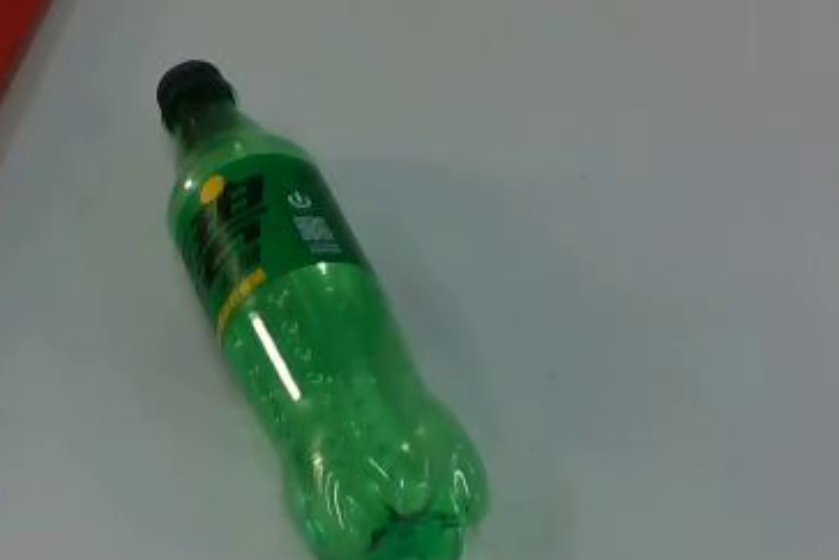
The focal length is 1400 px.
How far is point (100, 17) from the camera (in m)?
0.661
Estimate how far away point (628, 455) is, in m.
0.491
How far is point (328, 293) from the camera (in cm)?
46.3
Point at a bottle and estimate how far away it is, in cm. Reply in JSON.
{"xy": [383, 471], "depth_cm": 43.8}
